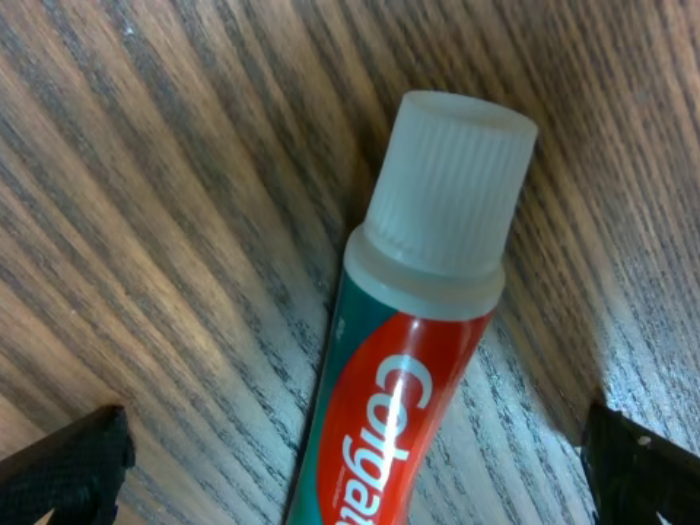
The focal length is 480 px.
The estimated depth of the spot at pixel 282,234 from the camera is 3.0 in.
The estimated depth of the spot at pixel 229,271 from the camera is 3.1 in.
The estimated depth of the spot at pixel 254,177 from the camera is 2.8 in.
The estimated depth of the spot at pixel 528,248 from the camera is 3.0 in.
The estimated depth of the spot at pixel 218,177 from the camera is 2.8 in.
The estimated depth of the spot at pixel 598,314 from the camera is 3.2 in.
